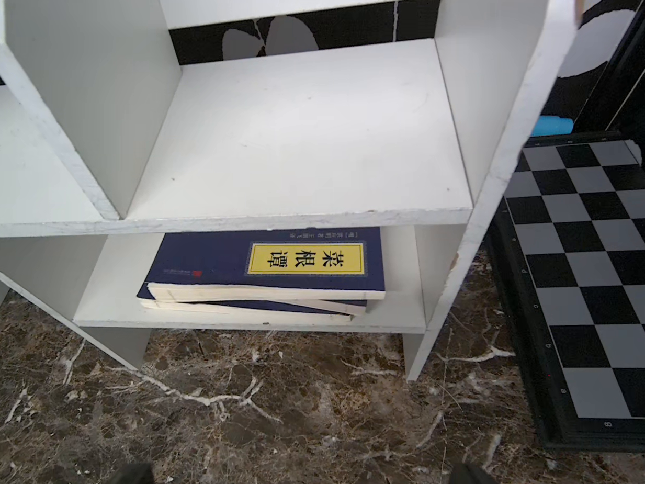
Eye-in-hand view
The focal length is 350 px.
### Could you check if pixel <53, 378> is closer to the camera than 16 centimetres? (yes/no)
no

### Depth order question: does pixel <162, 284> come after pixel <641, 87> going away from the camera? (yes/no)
no

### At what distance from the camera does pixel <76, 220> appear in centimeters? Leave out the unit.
19.3

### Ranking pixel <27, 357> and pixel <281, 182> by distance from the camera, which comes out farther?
pixel <27, 357>

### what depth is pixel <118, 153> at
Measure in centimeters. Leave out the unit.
18.8

